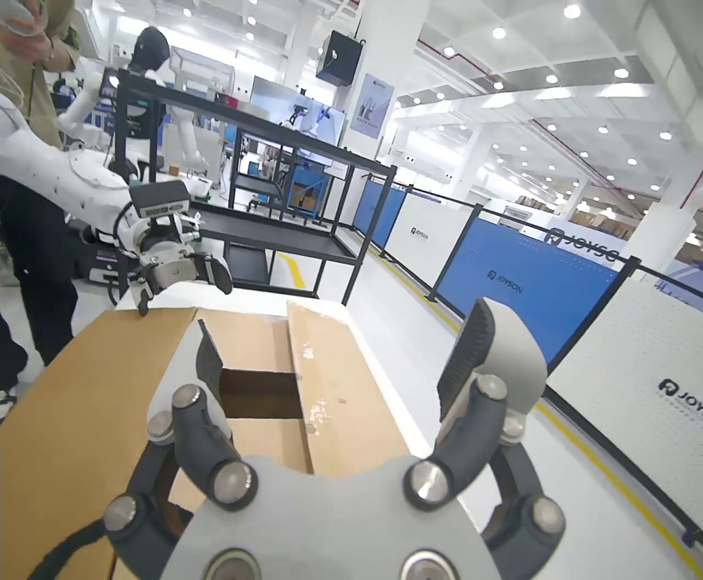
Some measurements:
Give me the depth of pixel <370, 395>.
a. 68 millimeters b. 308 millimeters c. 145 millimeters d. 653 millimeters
b.
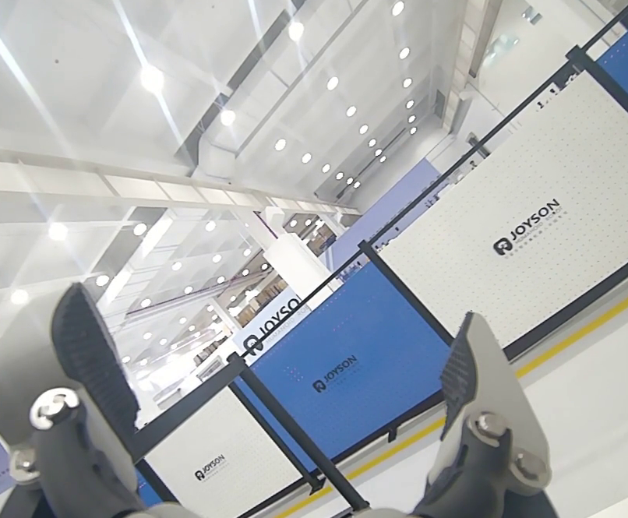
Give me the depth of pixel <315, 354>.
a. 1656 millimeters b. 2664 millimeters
b.
